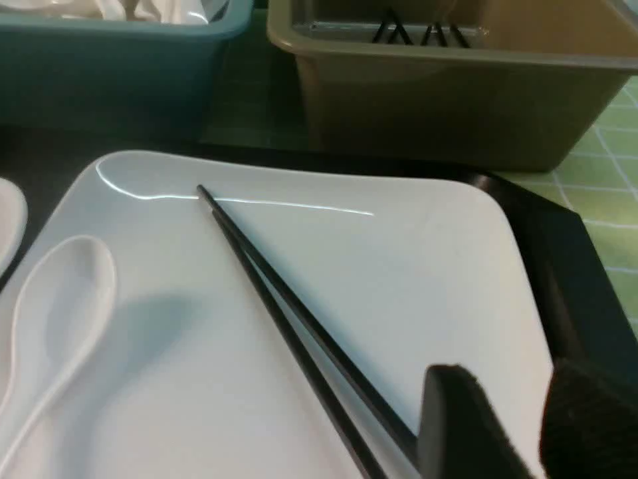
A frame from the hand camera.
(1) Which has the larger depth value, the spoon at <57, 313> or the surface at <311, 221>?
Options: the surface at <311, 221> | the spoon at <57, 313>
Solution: the surface at <311, 221>
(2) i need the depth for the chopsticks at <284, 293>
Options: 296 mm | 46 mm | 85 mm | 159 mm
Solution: 296 mm
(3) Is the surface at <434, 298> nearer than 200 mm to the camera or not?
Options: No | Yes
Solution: No
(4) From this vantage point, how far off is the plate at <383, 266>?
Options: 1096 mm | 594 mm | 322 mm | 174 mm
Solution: 322 mm
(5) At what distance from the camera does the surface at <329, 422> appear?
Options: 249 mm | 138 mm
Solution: 249 mm
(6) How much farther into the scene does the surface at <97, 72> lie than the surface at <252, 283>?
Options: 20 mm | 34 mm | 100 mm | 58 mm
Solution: 58 mm
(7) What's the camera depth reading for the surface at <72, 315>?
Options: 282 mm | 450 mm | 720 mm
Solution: 282 mm
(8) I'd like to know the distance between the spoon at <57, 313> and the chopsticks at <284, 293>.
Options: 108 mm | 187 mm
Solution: 108 mm
